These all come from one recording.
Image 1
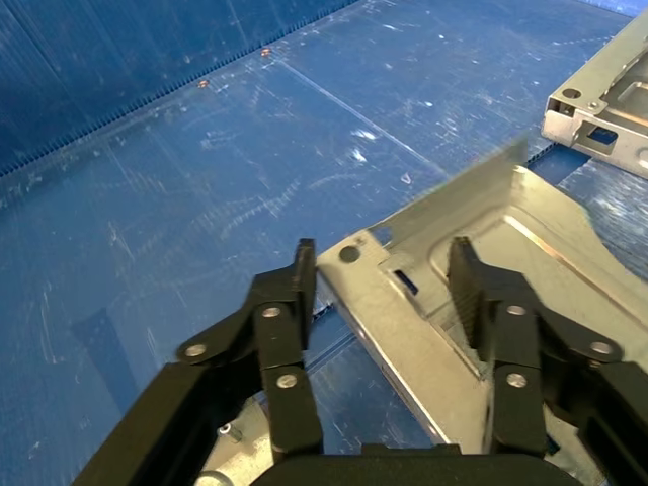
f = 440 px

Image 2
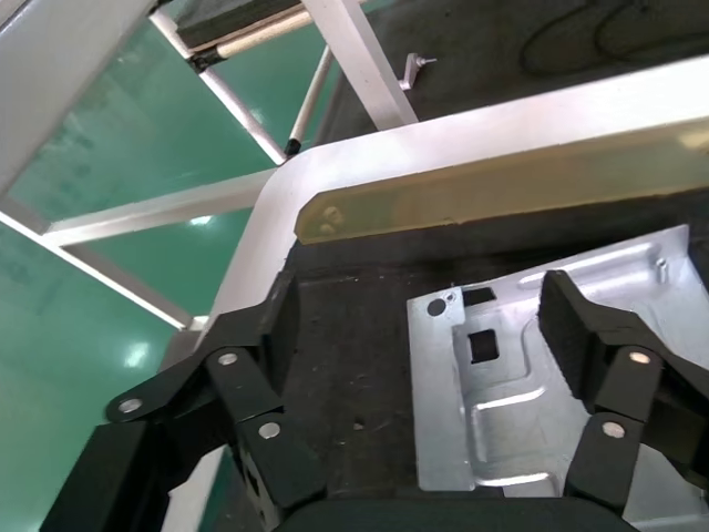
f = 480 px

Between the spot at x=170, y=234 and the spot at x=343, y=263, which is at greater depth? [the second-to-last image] The spot at x=170, y=234
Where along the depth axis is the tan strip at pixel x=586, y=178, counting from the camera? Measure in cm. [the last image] Around 22.9 centimeters
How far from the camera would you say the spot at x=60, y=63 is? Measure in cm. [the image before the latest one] Around 24.9 centimeters
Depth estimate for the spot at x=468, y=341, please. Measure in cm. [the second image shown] Around 21.3 centimeters
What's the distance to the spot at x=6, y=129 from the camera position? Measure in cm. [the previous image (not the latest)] Around 25.3 centimeters
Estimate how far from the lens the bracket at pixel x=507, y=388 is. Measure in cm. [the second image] Around 19.4 centimeters
